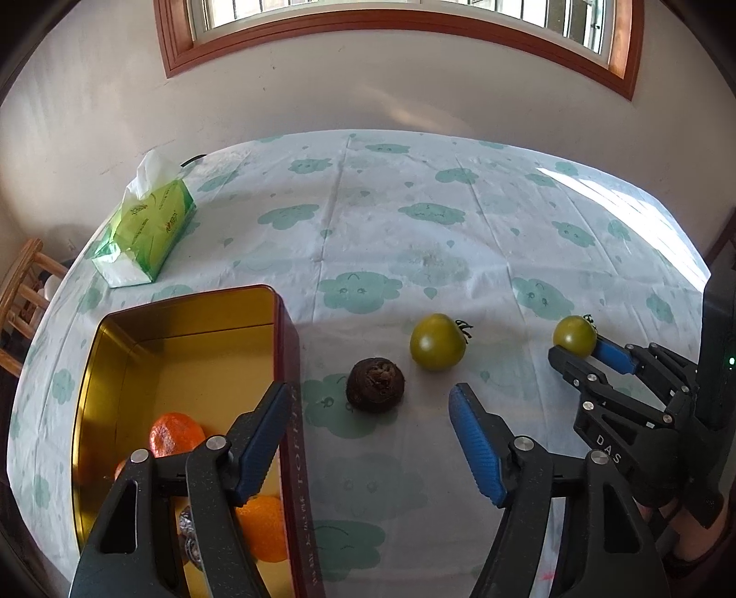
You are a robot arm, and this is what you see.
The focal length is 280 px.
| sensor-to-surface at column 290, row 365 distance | 164 millimetres |
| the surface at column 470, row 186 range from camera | 322 millimetres |
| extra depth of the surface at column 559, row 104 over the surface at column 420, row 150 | 169 millimetres |
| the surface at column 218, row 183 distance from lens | 353 millimetres |
